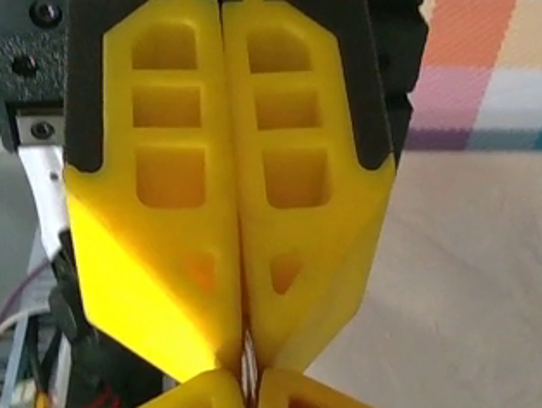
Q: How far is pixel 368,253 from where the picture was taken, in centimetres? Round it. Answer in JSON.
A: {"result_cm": 11}
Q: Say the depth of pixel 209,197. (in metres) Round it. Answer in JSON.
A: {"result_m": 0.10}
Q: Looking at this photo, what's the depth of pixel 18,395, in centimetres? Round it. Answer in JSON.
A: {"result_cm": 50}
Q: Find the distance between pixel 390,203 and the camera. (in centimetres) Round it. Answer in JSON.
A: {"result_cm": 69}
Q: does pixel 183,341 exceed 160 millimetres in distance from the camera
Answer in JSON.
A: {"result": false}
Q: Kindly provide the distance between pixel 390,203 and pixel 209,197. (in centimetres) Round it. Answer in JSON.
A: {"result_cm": 61}
